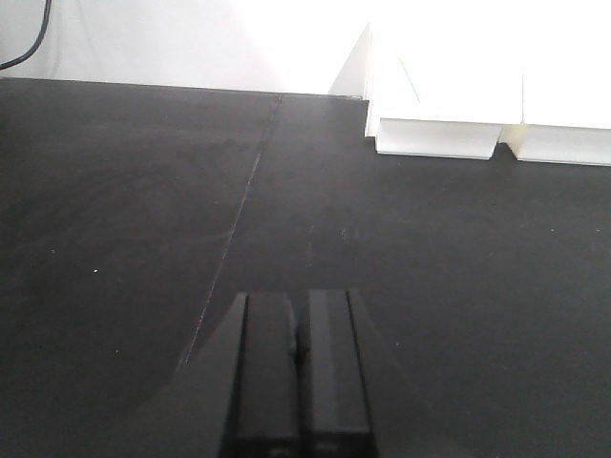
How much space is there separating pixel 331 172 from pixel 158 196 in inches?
7.20

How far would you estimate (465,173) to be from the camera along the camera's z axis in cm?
51.1

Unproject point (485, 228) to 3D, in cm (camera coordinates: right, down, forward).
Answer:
(17.2, 2.0, 42.8)

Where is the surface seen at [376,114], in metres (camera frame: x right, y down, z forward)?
(0.086, -0.099, 0.500)

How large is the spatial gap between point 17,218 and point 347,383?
425 mm

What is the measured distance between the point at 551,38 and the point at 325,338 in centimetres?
70.8

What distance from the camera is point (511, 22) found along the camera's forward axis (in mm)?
655

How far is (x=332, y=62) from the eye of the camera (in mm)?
705

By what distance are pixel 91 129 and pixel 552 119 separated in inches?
20.93

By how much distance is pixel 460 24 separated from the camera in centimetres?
66.2

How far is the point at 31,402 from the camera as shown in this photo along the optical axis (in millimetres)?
268

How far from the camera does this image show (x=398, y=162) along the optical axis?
0.53m

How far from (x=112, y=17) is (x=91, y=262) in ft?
1.55

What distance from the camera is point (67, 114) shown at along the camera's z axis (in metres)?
0.63

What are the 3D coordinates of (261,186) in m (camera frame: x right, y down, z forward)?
(-0.035, -0.021, 0.482)

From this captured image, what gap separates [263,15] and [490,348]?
0.55 meters

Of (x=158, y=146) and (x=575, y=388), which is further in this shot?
(x=158, y=146)

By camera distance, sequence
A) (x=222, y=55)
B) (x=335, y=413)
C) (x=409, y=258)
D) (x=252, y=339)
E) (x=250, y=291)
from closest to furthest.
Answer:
(x=335, y=413)
(x=252, y=339)
(x=250, y=291)
(x=409, y=258)
(x=222, y=55)

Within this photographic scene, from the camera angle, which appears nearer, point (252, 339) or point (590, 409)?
point (252, 339)

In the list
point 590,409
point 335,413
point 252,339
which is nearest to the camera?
point 335,413

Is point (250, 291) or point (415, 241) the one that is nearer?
point (250, 291)

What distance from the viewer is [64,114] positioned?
0.63 metres

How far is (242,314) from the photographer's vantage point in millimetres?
102
